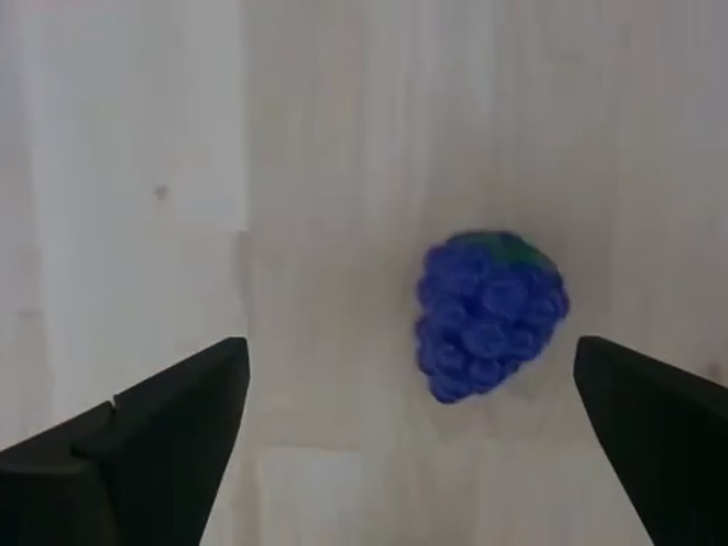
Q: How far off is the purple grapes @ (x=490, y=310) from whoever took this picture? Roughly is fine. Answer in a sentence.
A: Its depth is about 16 cm.
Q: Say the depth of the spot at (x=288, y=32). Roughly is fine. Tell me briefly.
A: 20 cm from the camera.
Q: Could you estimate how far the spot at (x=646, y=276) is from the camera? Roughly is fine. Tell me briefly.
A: 19 cm, roughly.
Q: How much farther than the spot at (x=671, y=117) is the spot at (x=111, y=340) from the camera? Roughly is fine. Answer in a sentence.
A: The spot at (x=111, y=340) is 3 cm farther back.
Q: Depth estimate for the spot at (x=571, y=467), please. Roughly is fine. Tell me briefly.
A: About 21 cm from the camera.
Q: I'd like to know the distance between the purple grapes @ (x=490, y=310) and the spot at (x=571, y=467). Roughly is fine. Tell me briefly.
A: approx 10 cm
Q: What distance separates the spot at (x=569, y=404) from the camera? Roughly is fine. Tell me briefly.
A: About 20 cm.
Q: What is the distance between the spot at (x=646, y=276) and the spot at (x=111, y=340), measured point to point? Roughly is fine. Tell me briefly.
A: About 23 cm, straight-line.
